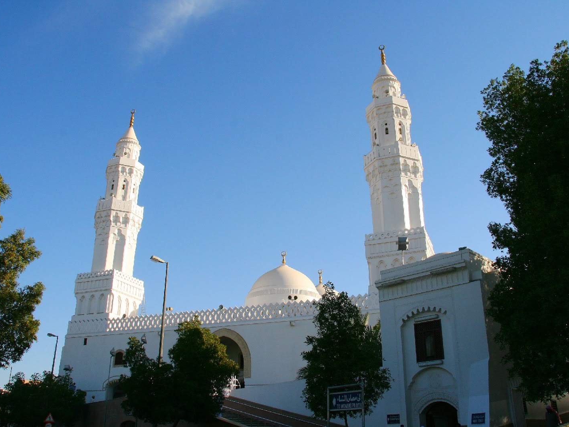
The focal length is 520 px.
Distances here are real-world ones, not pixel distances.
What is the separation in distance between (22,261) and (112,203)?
810 inches

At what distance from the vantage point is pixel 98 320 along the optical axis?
1202 inches

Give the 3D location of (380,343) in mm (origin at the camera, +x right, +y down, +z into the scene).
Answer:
(3291, 4450, 17786)

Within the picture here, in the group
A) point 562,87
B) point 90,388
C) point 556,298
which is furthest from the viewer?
point 90,388

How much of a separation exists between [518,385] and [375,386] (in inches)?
152

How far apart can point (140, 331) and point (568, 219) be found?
2334 cm

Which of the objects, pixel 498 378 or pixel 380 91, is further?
pixel 380 91

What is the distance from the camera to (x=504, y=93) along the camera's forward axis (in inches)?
612

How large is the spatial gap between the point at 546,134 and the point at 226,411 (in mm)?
13745

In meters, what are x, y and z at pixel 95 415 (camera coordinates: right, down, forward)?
(-8.16, 8.70, 22.55)

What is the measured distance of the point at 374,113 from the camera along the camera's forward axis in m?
31.7

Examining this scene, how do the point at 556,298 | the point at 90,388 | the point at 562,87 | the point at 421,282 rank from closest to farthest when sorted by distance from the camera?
the point at 556,298 < the point at 562,87 < the point at 421,282 < the point at 90,388

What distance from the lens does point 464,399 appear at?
540 inches

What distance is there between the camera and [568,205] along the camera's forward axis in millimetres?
12033

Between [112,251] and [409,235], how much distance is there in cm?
1884

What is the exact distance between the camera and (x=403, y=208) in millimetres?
28308

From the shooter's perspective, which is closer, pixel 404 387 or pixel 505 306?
pixel 505 306

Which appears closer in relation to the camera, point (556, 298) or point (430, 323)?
point (556, 298)

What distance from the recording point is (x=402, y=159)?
2945 centimetres

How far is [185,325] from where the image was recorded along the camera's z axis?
18263 mm

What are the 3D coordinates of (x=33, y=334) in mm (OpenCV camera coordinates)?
(-6901, 3336, 14377)

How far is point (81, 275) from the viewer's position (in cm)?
3289

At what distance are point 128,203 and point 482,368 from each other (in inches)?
1059
